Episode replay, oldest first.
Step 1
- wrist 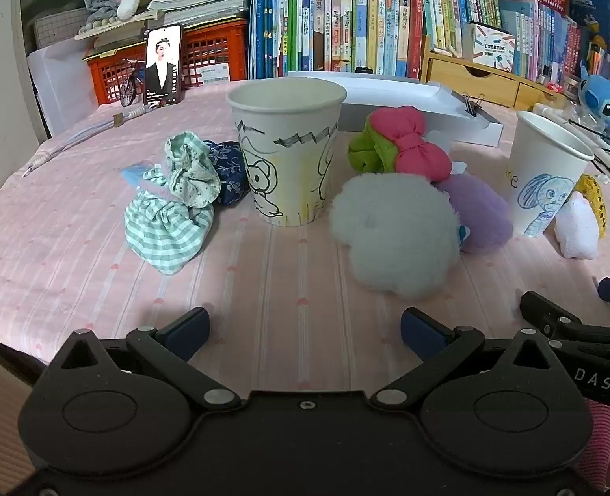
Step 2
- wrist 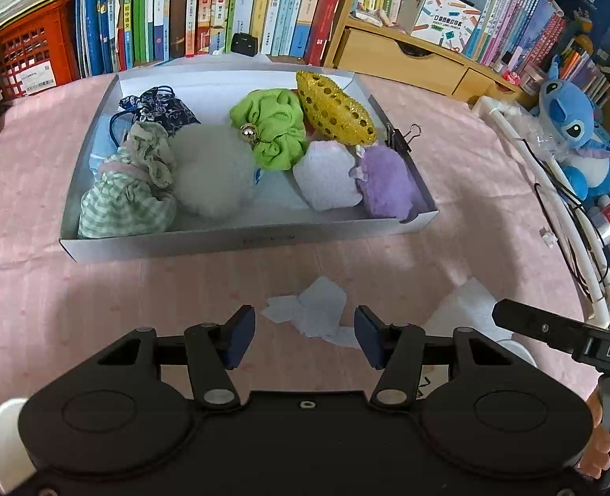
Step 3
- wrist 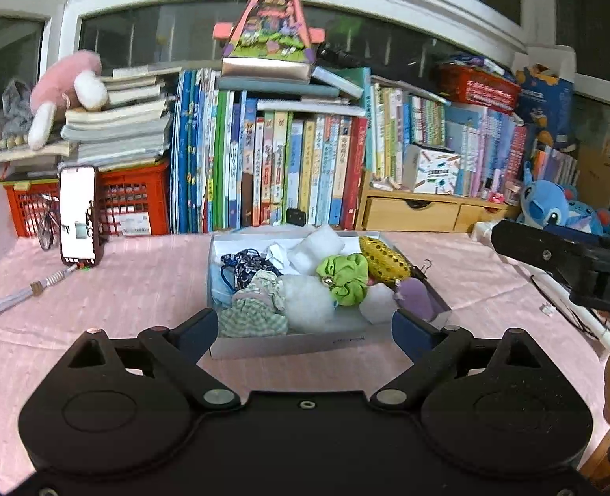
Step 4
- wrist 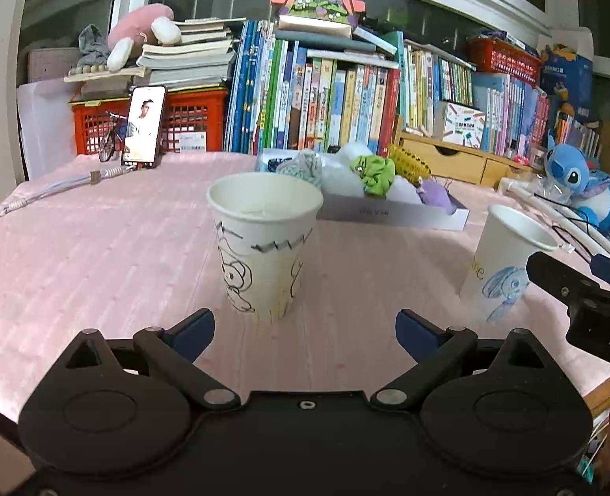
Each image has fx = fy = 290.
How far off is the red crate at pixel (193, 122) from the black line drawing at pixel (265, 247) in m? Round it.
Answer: 0.47 m
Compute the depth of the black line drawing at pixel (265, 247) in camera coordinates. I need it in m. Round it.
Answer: 0.17 m
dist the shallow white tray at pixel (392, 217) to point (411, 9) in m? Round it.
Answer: 0.75 m
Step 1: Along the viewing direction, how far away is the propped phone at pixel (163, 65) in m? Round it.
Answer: 0.42 m
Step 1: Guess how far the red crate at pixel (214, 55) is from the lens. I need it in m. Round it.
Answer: 0.46 m
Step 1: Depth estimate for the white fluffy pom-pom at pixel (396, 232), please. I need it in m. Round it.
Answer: 0.15 m
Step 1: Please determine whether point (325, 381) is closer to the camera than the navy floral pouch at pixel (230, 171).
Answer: Yes
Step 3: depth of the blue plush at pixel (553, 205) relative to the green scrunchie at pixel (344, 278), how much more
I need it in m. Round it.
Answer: 0.14 m
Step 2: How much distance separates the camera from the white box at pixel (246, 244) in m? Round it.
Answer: 0.20 m
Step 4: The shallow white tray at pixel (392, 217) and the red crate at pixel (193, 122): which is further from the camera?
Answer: The red crate
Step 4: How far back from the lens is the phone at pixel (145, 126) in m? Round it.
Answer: 0.45 m
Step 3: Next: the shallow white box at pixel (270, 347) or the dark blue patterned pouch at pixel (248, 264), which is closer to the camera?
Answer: The shallow white box
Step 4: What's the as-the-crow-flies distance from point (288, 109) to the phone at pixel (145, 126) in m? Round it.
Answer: 0.29 m
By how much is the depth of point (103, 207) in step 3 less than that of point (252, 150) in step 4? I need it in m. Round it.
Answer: 0.15 m
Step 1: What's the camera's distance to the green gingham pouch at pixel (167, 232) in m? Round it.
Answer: 0.17 m
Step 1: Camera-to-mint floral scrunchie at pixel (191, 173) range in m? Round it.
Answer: 0.16 m
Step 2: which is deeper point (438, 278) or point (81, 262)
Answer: Point (438, 278)
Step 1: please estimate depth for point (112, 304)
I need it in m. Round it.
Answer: 0.15 m
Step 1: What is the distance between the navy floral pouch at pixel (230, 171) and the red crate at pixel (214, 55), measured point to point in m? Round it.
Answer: 0.42 m
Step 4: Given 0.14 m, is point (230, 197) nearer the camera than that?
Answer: No
